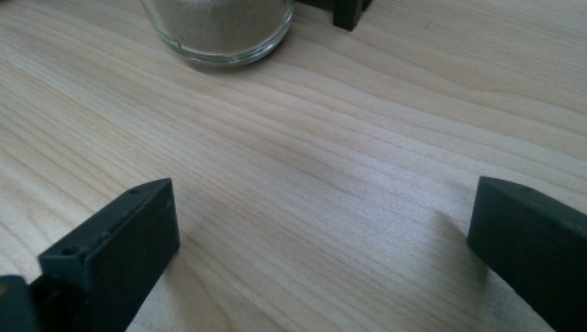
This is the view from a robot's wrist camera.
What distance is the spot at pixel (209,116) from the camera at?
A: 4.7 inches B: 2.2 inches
A
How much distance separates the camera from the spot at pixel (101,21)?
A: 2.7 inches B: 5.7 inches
B
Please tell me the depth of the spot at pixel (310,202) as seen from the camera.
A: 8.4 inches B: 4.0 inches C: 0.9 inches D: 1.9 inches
B
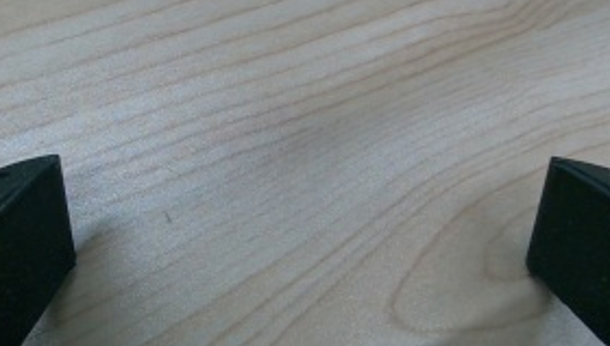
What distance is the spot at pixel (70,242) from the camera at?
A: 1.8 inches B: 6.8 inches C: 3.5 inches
C
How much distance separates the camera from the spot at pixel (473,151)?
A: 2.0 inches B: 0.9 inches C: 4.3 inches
C
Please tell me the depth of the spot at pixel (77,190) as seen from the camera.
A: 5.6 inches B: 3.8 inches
B
